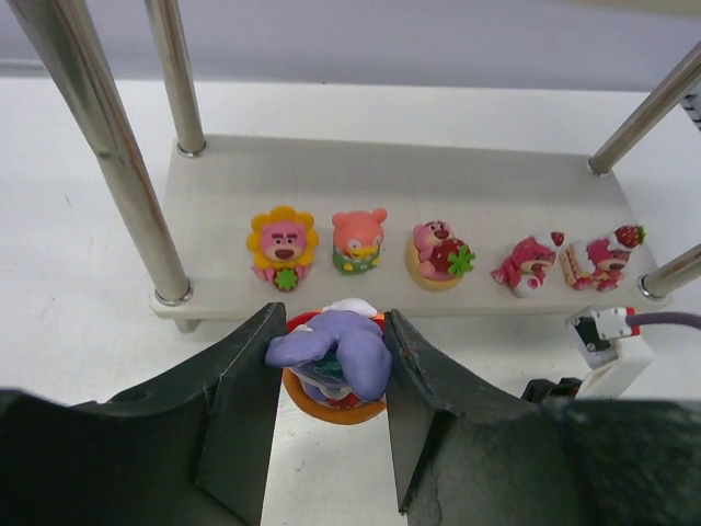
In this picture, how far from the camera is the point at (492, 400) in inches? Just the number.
2.8
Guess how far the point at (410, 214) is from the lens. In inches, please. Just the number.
17.0
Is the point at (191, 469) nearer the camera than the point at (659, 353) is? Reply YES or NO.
YES.
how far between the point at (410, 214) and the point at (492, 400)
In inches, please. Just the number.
14.5
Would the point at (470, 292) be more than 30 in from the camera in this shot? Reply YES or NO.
NO.
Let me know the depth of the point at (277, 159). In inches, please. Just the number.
17.3
